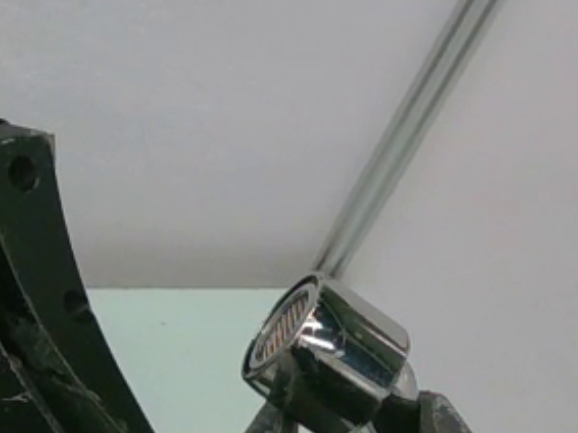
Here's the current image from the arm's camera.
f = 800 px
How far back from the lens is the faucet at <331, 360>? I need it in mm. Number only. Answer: 120
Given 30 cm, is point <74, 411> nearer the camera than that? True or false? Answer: true
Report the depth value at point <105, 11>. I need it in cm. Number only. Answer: 72.7
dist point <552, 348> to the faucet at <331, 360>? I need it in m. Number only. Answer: 0.702
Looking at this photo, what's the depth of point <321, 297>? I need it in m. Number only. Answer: 0.123
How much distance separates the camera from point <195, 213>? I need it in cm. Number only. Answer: 91.1
